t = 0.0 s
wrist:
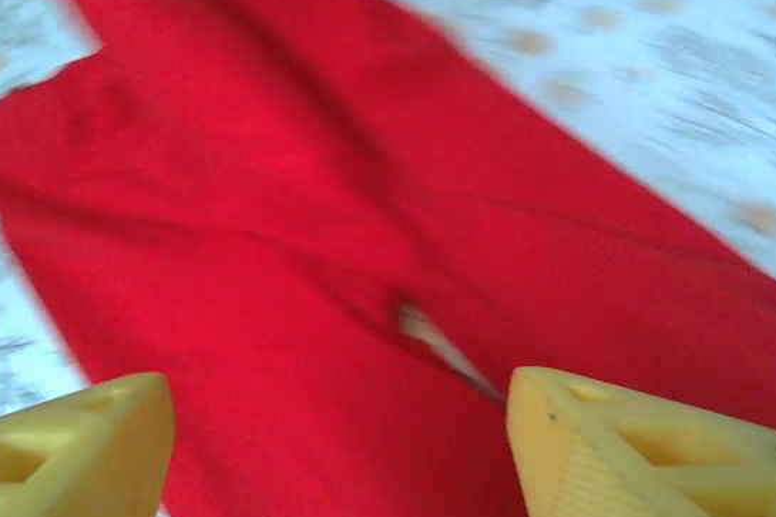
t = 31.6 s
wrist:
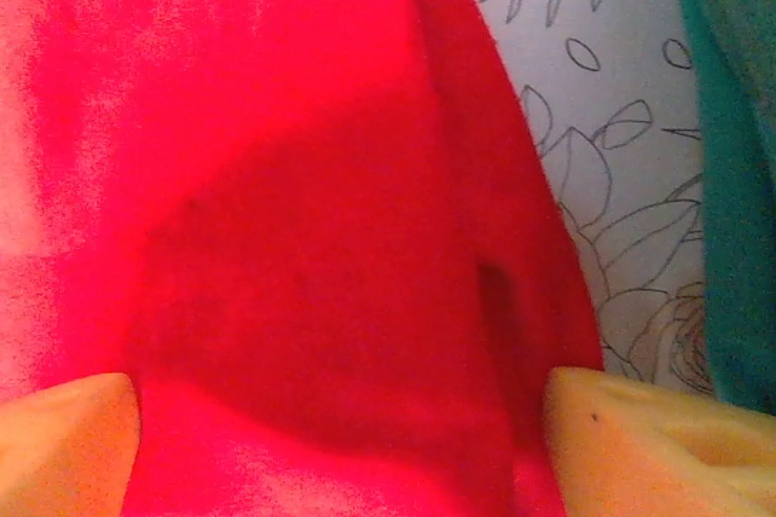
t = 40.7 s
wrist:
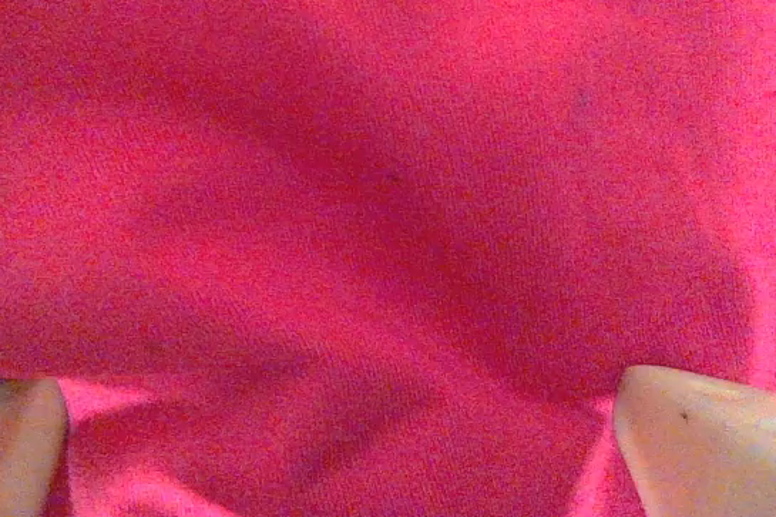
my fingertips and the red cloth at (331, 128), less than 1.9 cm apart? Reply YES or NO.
NO
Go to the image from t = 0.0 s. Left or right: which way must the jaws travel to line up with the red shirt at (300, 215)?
left
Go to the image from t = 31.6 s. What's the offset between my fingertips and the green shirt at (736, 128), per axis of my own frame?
right: 6.5 cm / up: 4.2 cm / forward: 1.6 cm
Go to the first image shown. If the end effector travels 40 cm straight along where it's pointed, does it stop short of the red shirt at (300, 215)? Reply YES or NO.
NO
